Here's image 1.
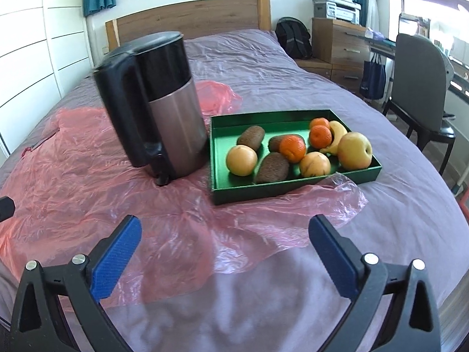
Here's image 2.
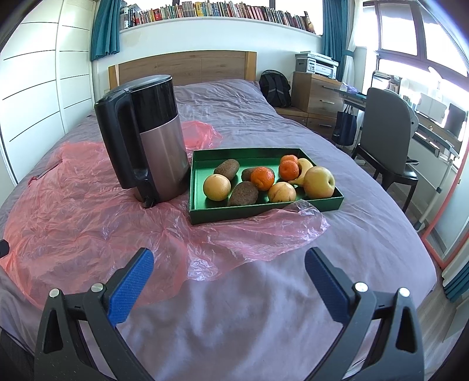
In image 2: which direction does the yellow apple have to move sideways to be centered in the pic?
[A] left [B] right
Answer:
A
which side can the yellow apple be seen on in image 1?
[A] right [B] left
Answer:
A
